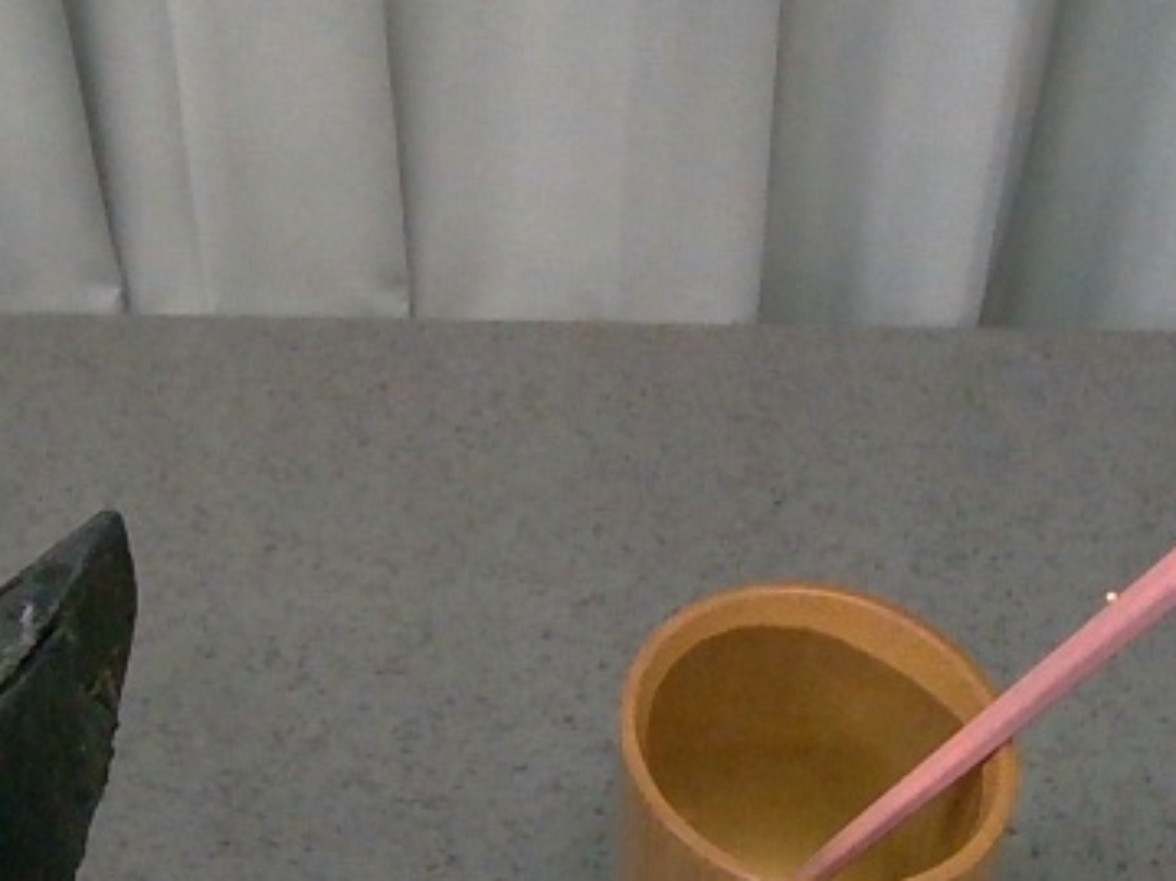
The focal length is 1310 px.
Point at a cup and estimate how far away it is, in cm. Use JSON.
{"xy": [784, 699], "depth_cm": 31.9}
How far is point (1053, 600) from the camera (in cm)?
47.5
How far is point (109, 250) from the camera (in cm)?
63.1
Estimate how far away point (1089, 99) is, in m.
0.627
